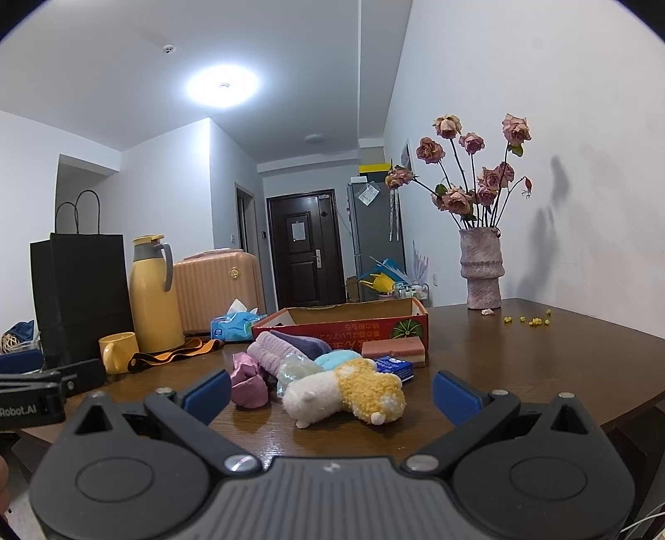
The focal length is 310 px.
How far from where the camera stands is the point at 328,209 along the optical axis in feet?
16.681

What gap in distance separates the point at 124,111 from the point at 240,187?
1.992 meters

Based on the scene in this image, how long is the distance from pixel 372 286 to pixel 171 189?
8.039 feet

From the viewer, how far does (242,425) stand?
0.336 meters

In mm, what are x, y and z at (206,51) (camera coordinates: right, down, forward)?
(-1004, -1952, 1685)

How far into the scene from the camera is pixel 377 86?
7.945 feet

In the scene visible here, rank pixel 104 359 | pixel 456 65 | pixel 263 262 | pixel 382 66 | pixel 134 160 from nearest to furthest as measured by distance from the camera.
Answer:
pixel 104 359
pixel 456 65
pixel 382 66
pixel 134 160
pixel 263 262

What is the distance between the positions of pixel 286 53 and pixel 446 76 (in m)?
1.527

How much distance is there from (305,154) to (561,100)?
4621mm

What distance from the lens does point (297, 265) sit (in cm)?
521.8

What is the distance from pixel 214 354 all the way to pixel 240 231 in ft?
12.072

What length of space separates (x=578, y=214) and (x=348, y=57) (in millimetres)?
2474

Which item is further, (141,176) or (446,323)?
(141,176)

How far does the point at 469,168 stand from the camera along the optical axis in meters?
1.251

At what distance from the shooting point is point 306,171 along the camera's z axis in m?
4.969

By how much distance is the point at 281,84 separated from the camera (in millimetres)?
2462

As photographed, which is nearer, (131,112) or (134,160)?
(131,112)

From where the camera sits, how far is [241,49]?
5.823 feet

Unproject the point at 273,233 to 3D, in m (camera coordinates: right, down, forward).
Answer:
(-1.046, -1.143, 5.179)

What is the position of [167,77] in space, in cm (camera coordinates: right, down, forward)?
(-144.8, -193.5, 186.6)

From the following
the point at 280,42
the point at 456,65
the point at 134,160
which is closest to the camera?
the point at 456,65

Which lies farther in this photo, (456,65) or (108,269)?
(456,65)

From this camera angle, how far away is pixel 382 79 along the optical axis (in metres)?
2.302
